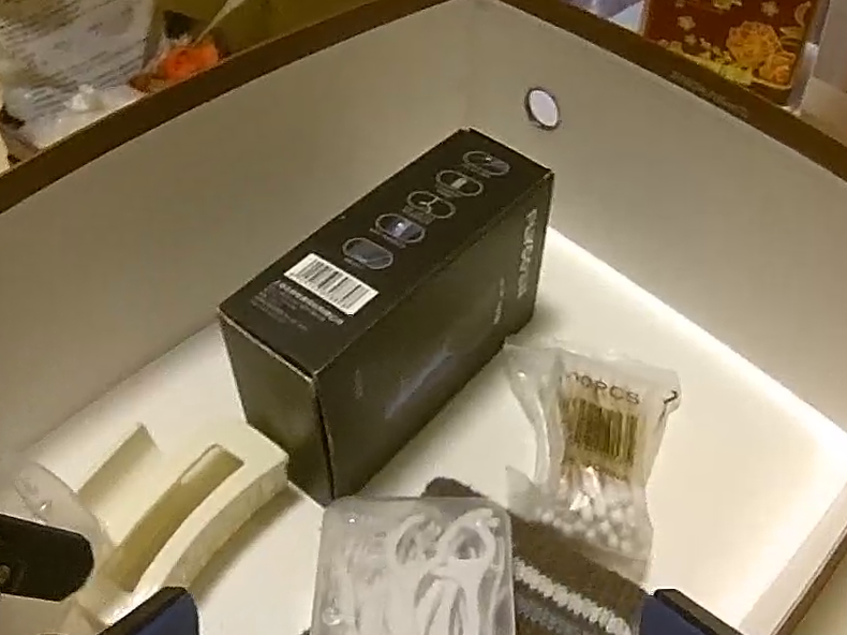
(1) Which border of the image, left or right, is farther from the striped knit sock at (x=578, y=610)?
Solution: left
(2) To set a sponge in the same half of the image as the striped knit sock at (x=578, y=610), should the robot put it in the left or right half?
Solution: right
